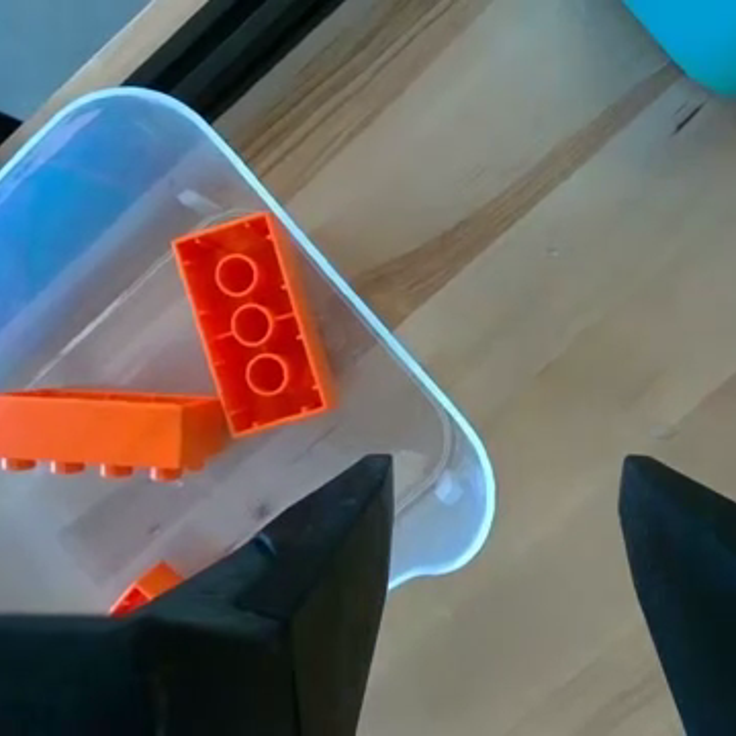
Along the approach direction, how far must the gripper still advance to reach the orange block @ (66, 428) in meters?
=> 0.083 m
The orange rectangular plastic brick @ (264, 354) is on the left or the right of the end effector?
=> left
How far is the orange block @ (66, 428) laterally from where the fingertips are in meters?
=> left: 0.128 m
